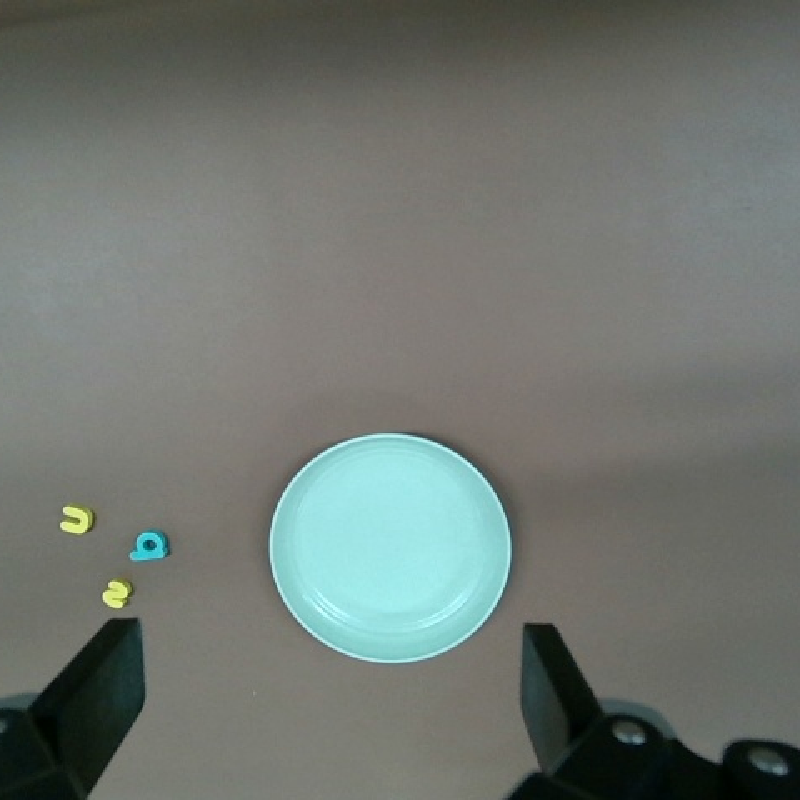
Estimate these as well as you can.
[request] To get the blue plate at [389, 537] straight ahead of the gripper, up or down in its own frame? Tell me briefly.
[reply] Move down.
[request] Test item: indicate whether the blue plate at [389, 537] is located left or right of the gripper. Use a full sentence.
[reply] The side of the gripper that the blue plate at [389, 537] is on is the right.
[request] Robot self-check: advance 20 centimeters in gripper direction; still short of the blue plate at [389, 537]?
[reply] yes
